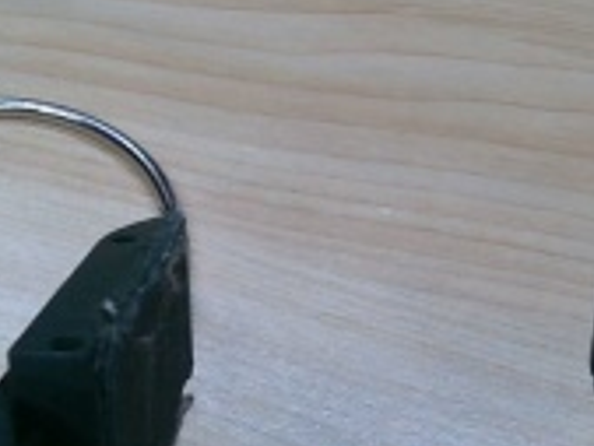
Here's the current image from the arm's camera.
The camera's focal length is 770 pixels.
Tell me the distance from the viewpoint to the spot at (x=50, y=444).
0.070m.

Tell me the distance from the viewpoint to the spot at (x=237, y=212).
0.157m.

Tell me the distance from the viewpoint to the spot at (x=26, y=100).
0.172m.

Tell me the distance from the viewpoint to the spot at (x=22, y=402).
0.069m.

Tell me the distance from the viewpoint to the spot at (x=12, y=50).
0.182m.

